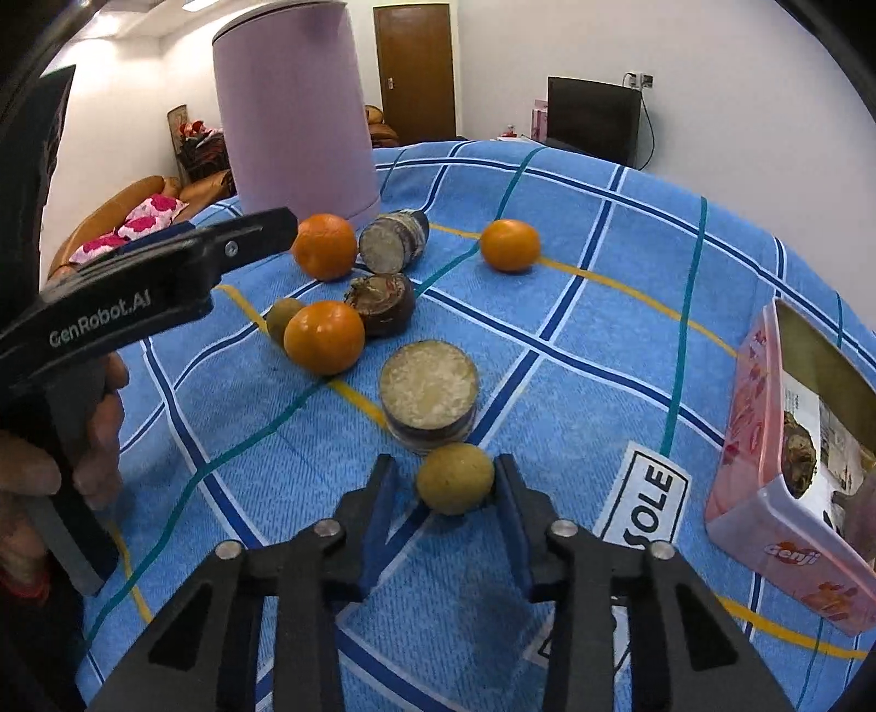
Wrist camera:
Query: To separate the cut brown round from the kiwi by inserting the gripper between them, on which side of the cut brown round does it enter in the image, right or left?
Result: Left.
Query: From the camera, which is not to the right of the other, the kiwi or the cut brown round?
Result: The kiwi.
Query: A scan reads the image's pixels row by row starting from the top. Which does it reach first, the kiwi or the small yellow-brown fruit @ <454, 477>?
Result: The kiwi.
